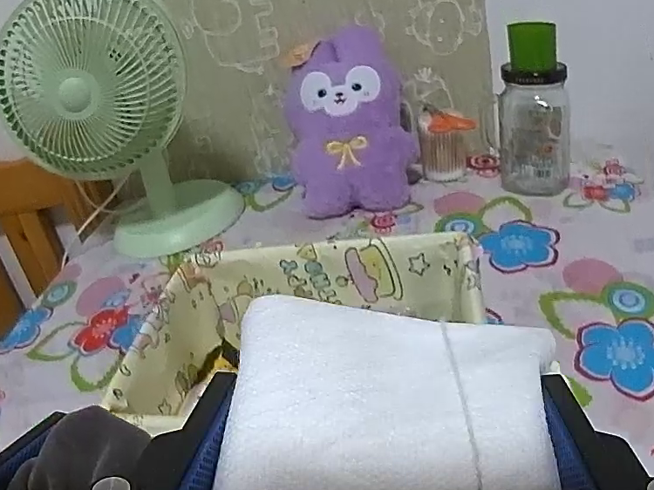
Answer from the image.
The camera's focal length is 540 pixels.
<question>I'd like to know the width of the purple plush animal. No need to be exact.</question>
<answer>I'd say 123 millimeters.</answer>
<question>i need the depth for the white cloth at <346, 418>
No need to be exact.</question>
<answer>The white cloth at <346, 418> sits about 97 millimeters away.</answer>
<question>How much distance separates the camera from the yellow cartoon-print fabric box? No need to be exact.</question>
<answer>350 millimeters, roughly.</answer>
